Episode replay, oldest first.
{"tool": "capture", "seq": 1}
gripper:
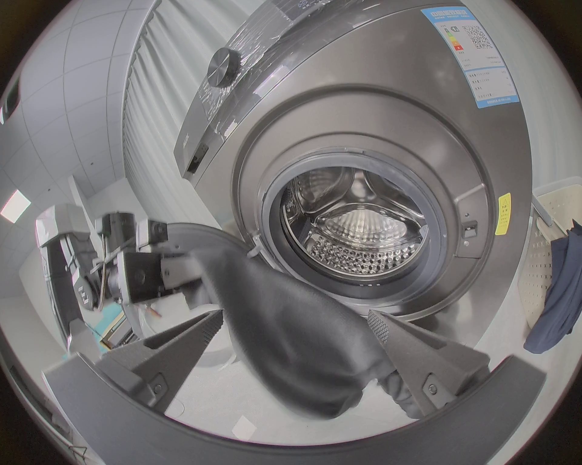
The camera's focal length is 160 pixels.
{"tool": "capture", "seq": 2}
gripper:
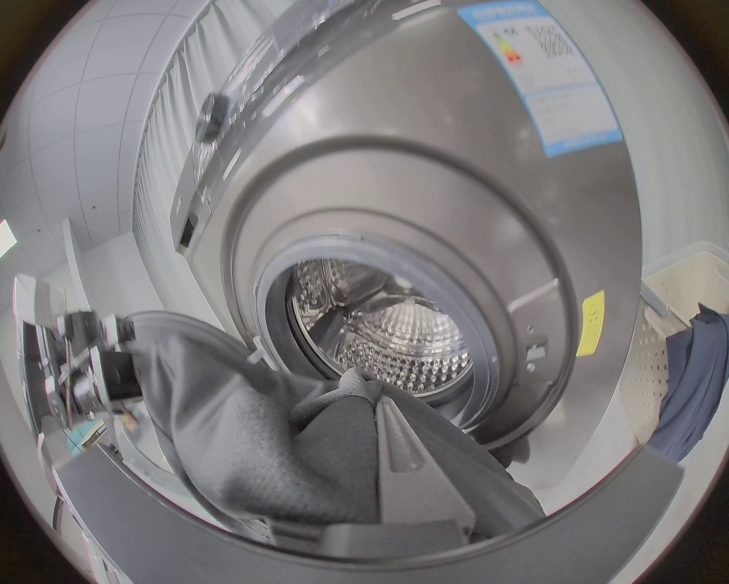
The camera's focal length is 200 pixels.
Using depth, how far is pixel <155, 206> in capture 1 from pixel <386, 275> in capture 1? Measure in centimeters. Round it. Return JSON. {"answer_cm": 333}
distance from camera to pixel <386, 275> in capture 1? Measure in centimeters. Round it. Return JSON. {"answer_cm": 32}
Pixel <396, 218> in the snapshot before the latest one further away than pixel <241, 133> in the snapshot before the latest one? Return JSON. {"answer": true}
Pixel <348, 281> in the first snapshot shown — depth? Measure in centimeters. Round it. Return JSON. {"answer_cm": 37}
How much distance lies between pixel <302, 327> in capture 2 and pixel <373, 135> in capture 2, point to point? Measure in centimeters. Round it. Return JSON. {"answer_cm": 33}
